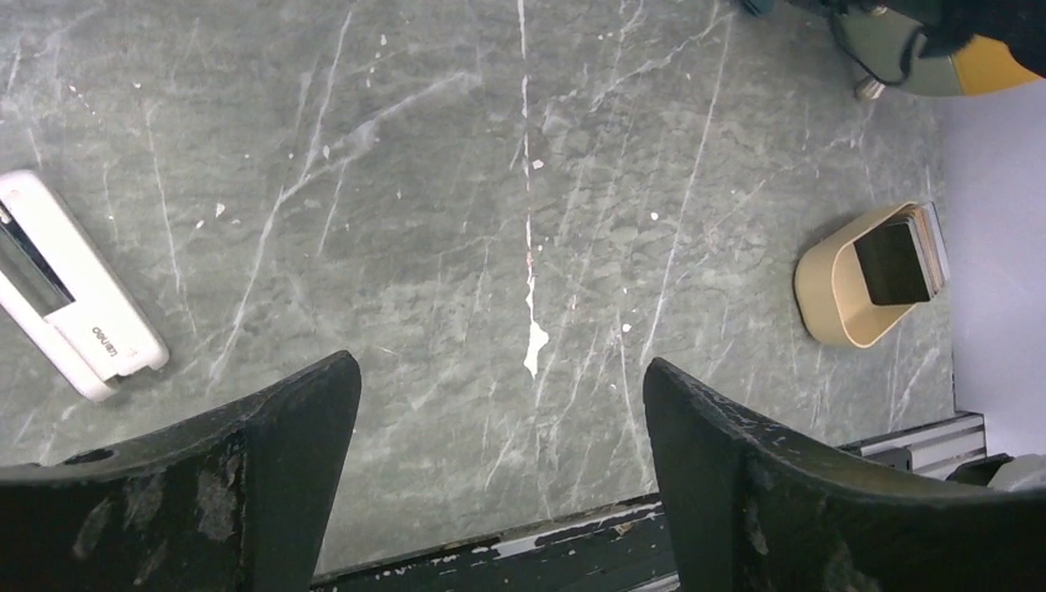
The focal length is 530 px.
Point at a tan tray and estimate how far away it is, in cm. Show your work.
Position in the image: (866, 321)
Edges: (852, 222), (856, 346)
Span in the image = √((856 − 852)² + (346 − 222)²) = 124 px
True span ≈ 12.2 cm
Distance = focal length × true span / span in the image = 530 × 12.2 / 124 = 52.1 cm
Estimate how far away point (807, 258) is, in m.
0.506
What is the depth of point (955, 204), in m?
0.696
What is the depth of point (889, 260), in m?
0.534
